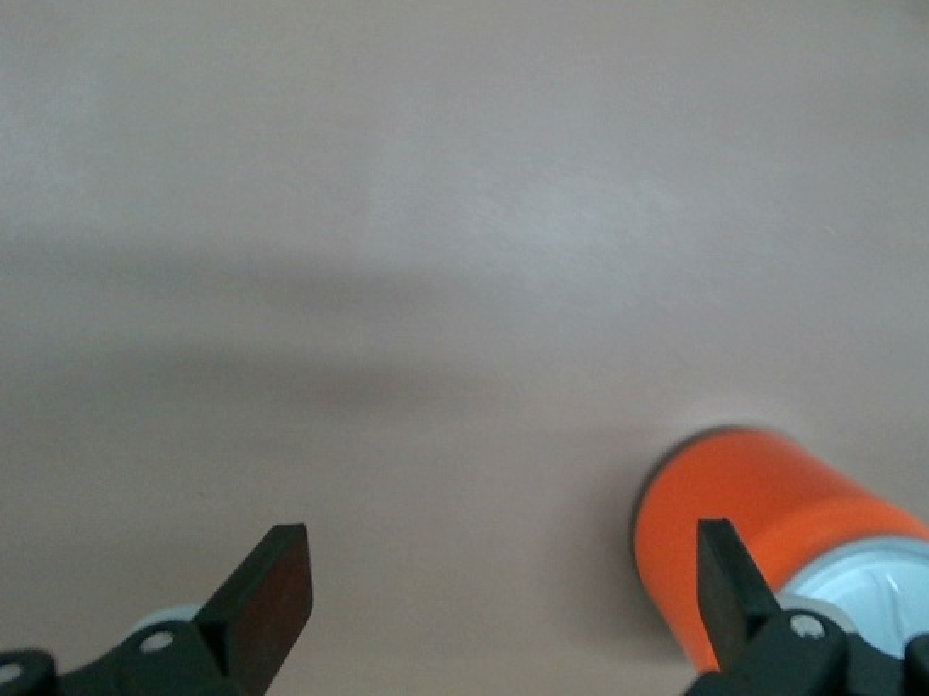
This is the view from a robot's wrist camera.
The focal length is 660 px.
For the grey pull-tab lid @ (900, 589), what's the left/right correction for the gripper? Reply in plain English. Answer: Just about 21.6 centimeters right.
How much up-down offset separates the grey pull-tab lid @ (900, 589) from the TCP's approach line in the tool frame? Reply in plain English. Answer: It's 13.5 centimeters down.
Distance from the jaw tips to the grey pull-tab lid @ (900, 589) along the approach axis? Reply in plain English. Answer: About 19.4 centimeters.
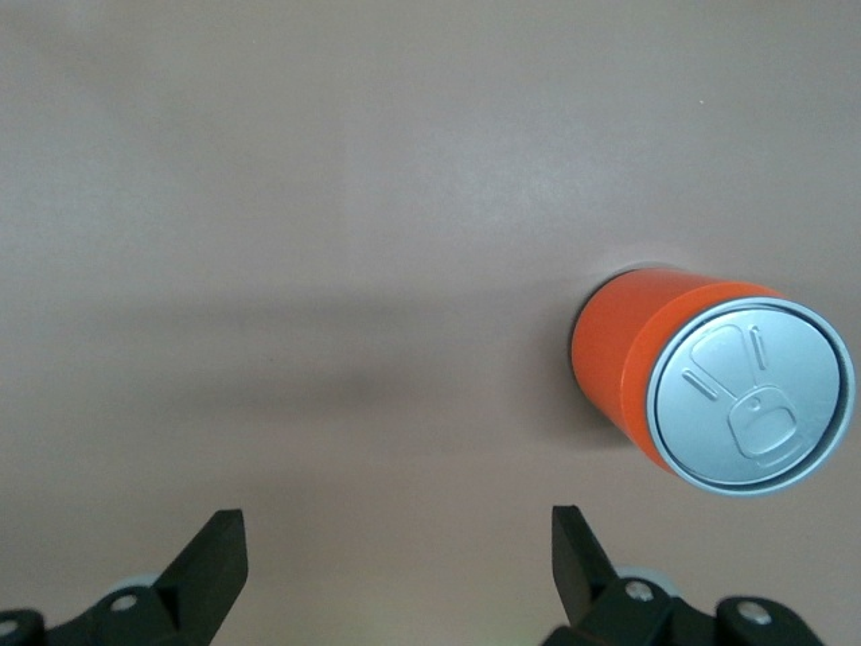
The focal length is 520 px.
For the grey pull-tab lid @ (751, 386), what's the left/right correction for the gripper? Reply in plain English. Answer: Just about 26.4 centimeters right.
Distance from the jaw tips to the grey pull-tab lid @ (751, 386) along the approach axis? Reply in plain English. Answer: About 24.1 centimeters.
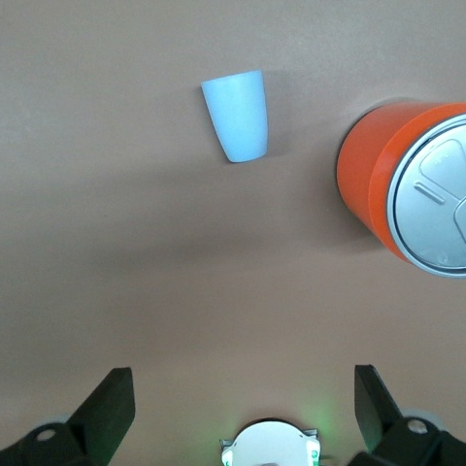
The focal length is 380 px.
For the cup @ (235, 96), what's the left/right correction for the gripper? Reply in plain English. Answer: Just about 2.7 centimeters left.
Distance from the jaw tips to the cup @ (235, 96) along the approach axis? Reply in plain English. Answer: About 31.0 centimeters.
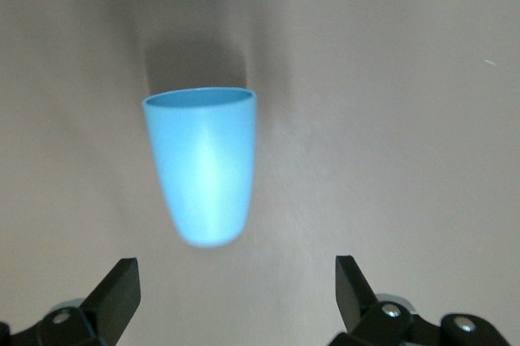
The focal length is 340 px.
For the cup @ (201, 128), what's the left/right correction for the gripper? Reply in plain English. Answer: Just about 2.4 centimeters left.
Distance from the jaw tips to the cup @ (201, 128) along the approach axis? Reply in plain English. Answer: About 4.3 centimeters.
